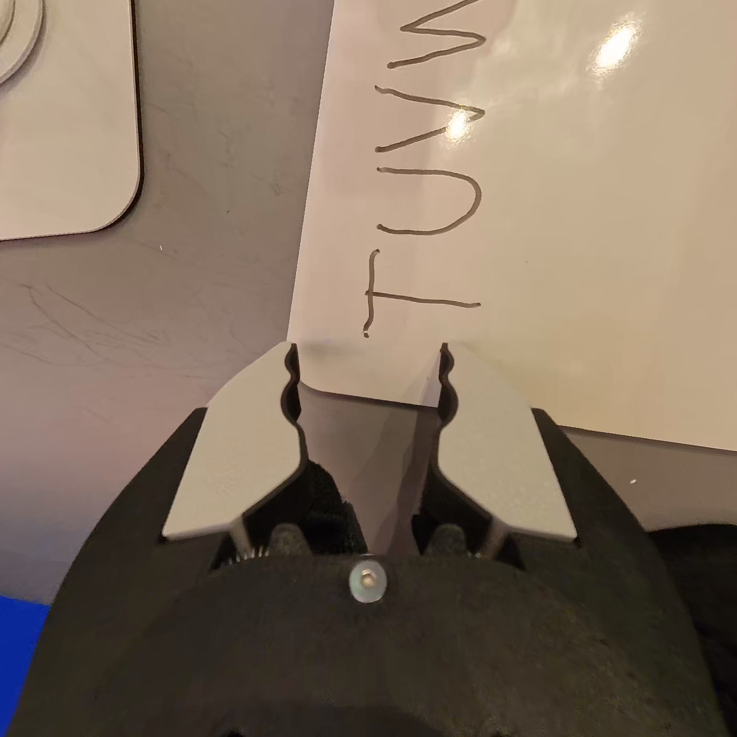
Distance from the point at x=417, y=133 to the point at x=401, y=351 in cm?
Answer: 10.5 centimetres
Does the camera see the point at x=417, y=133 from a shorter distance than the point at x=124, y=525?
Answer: No
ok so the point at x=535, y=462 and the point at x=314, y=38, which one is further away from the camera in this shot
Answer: The point at x=314, y=38
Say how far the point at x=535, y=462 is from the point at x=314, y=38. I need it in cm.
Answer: 21.1 centimetres
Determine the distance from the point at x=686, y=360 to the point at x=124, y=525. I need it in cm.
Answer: 20.9 centimetres
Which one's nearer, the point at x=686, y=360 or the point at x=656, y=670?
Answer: The point at x=656, y=670
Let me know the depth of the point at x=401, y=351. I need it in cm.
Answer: 14.7 centimetres
